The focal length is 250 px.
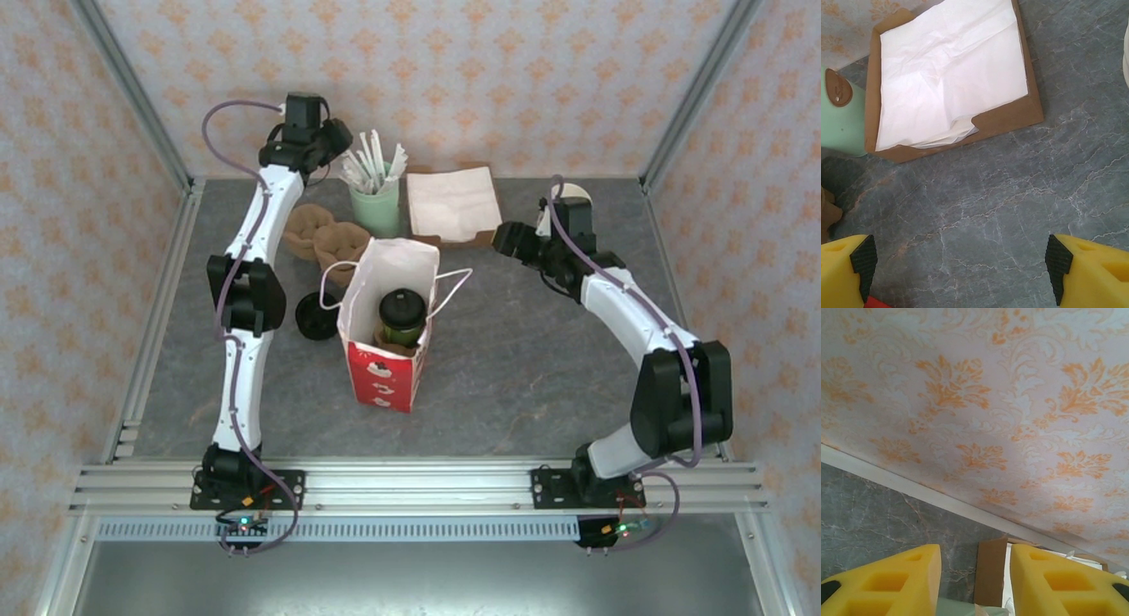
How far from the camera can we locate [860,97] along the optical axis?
0.341 m

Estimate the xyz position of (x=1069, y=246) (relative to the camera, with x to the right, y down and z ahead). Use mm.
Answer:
(29, 29, 80)

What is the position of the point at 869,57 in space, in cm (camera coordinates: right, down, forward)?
(-15.2, -13.9, 35.2)

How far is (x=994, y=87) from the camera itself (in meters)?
0.246

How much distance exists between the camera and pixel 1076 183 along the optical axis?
0.238 meters

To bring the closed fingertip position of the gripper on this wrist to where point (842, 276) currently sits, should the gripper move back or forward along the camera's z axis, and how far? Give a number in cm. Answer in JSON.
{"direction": "back", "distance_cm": 2.5}

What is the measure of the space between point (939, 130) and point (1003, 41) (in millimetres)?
113

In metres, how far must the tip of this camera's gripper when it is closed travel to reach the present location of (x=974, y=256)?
0.183

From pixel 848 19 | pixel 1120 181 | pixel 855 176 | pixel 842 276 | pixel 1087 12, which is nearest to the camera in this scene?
pixel 842 276

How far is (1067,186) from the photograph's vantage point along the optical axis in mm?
240

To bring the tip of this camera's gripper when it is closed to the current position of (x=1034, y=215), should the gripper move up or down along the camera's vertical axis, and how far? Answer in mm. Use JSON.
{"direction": "down", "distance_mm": 25}

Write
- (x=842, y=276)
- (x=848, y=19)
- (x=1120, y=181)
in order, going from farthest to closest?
(x=848, y=19), (x=1120, y=181), (x=842, y=276)

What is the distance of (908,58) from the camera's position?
331mm

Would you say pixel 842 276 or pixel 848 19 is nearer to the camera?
pixel 842 276

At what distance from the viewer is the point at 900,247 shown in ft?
1.008

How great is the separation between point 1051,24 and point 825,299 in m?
0.327

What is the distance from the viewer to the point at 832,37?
448 mm

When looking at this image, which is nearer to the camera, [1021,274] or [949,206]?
[1021,274]

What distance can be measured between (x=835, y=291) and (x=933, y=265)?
233mm

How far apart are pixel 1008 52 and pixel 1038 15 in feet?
0.326

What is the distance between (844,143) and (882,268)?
0.176 meters

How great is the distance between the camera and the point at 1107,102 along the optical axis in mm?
244

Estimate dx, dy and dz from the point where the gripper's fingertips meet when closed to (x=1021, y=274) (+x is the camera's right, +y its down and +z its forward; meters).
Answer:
(0.049, 0.078, 0.143)

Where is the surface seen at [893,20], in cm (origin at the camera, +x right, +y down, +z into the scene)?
(-12.2, -19.9, 36.2)

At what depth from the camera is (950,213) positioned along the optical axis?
28.8 centimetres

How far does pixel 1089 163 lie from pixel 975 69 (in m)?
0.146
